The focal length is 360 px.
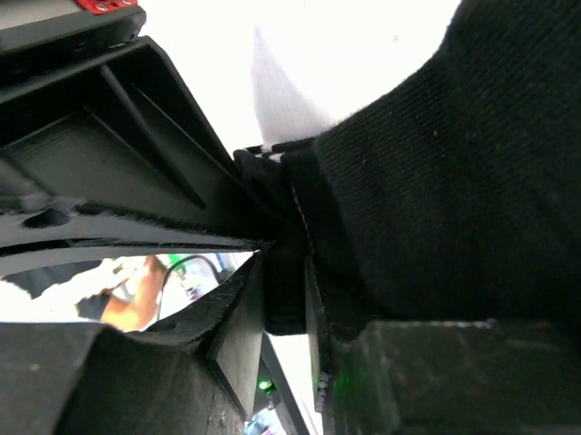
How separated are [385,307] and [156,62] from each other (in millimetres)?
102

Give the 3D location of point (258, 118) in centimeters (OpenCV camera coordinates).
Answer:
(-1.7, -4.1, 15.2)

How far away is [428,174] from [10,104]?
90mm

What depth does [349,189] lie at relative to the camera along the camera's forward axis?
92 mm

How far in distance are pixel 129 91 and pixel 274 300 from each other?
0.091 meters

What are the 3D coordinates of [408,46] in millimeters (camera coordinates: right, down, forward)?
(23, -35, 73)

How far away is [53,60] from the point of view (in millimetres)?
84

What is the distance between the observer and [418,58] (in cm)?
7.2

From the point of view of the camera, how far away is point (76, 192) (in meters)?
0.089

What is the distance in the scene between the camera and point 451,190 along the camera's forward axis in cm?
7.5

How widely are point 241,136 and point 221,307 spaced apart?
0.359 ft

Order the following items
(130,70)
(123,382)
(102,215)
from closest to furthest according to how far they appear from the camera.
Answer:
(123,382) < (102,215) < (130,70)

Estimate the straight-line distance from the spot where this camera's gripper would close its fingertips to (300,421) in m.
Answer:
0.247

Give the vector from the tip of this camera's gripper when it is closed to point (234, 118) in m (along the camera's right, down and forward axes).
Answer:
(-0.026, -0.067, 0.027)

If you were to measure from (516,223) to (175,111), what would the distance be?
0.341 feet

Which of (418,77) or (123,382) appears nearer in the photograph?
(123,382)

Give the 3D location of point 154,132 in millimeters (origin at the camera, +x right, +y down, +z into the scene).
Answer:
(-46, -27, 114)

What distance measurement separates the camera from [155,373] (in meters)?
0.049

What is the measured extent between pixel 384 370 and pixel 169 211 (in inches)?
3.40

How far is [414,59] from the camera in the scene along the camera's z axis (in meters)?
0.073

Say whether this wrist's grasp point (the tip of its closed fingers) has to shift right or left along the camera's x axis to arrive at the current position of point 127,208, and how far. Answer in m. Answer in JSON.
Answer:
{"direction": "left", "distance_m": 0.041}

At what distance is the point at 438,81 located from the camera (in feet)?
0.207

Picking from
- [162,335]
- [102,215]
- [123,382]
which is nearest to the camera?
[123,382]

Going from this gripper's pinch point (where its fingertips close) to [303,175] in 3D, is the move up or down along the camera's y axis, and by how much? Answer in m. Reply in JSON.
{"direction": "up", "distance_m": 0.032}

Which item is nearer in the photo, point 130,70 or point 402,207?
point 402,207

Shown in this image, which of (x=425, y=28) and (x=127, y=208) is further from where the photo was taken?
(x=127, y=208)

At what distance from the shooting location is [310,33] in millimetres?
99
